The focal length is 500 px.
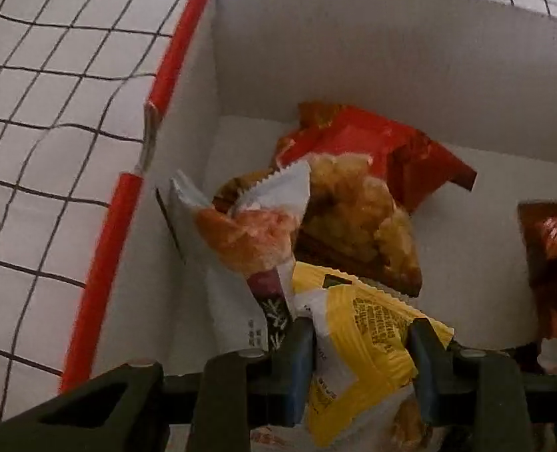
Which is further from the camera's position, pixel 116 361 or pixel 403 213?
pixel 403 213

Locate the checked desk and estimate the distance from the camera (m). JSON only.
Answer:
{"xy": [54, 80], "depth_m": 0.299}

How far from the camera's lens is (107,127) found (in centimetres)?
28.0

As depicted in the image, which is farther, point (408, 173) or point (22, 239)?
point (22, 239)

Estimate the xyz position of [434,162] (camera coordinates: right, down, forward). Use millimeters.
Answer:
(70, -29, 216)

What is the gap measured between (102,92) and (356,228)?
0.192m

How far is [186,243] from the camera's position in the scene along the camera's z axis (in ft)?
0.684

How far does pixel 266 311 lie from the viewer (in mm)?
181

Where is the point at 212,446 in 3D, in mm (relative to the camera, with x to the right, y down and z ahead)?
(-11, 32, 68)

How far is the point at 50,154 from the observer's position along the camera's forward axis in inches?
10.70

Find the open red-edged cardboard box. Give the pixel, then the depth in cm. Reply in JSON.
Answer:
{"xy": [500, 87], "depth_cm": 23.0}

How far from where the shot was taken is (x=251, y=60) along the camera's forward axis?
0.239 meters

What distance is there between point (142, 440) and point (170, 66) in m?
0.134

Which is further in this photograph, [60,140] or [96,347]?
[60,140]

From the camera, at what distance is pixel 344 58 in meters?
0.232

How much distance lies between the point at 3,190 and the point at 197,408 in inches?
9.45

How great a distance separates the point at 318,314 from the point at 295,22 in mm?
145

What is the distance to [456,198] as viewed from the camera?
10.16 inches

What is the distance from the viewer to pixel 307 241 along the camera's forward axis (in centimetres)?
21.1

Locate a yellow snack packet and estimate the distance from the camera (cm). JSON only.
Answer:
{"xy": [367, 333], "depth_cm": 13.0}
